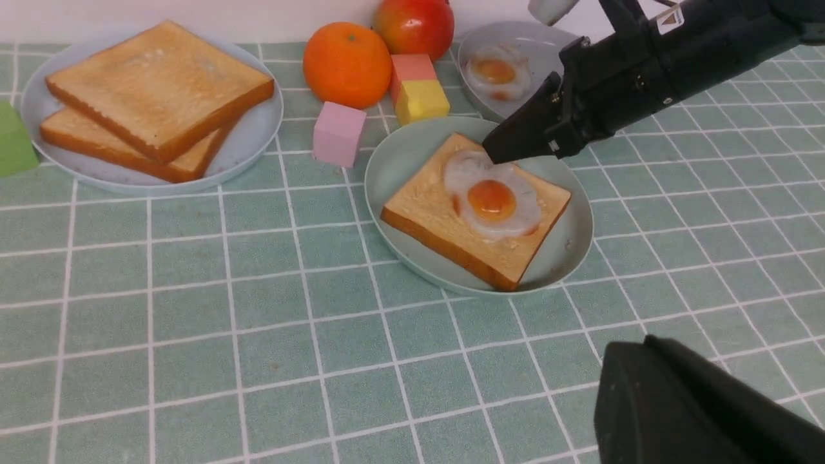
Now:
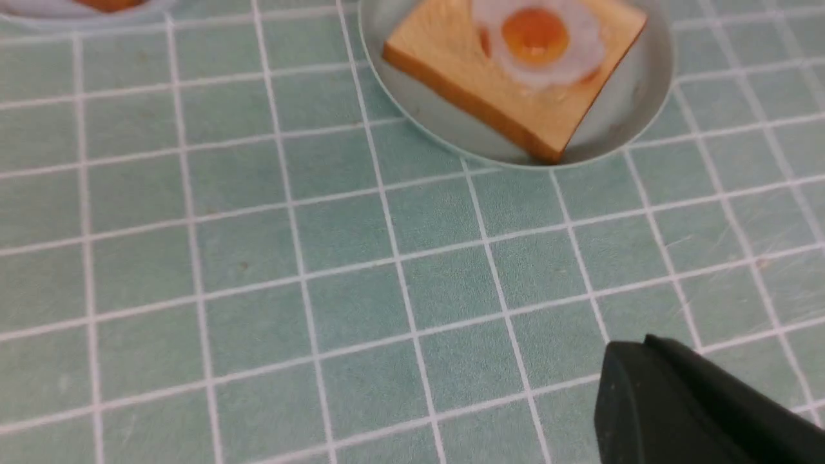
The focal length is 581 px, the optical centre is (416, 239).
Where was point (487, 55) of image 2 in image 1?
[458, 215]
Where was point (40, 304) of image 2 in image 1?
[110, 395]
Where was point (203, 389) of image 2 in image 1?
[241, 462]
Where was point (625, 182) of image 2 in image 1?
[566, 310]
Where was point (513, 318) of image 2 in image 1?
[488, 410]
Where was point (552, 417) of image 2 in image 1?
out of view
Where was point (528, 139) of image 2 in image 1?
[491, 274]
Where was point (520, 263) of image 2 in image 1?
[491, 368]
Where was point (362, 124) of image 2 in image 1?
[366, 264]
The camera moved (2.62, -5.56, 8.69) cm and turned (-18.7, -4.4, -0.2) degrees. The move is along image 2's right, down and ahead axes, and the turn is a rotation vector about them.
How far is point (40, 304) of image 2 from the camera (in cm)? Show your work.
In image 1: (110, 395)
Lens distortion: small
Corrected for the turn = (110, 395) rotated by (18.7, 4.4, 0.2) degrees = (173, 199)
Disparity in x = 173 - 40 = 133 px
Pixels from centre = 173 - 416 = -243 px
Depth = (focal length * move right - pixels from centre * move ahead) / disparity = (581 * 2.62 - (-243) * 8.69) / 133 = (1522.22 - (-2111.67)) / 133 = 3633.89 / 133 = 27.3 cm
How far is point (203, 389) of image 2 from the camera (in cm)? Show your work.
In image 1: (241, 462)
Lens distortion: small
Corrected for the turn = (241, 462) rotated by (18.7, 4.4, 0.2) degrees = (298, 260)
Disparity in y = 260 - 389 = -129 px
Pixels from centre = 260 - 239 = 21 px
Depth = (focal length * move down - pixels from centre * move ahead) / disparity = (581 * (-5.56) - 21 * 8.69) / (-129) = (-3230.36 - 182.49) / (-129) = -3412.85 / (-129) = 26.5 cm
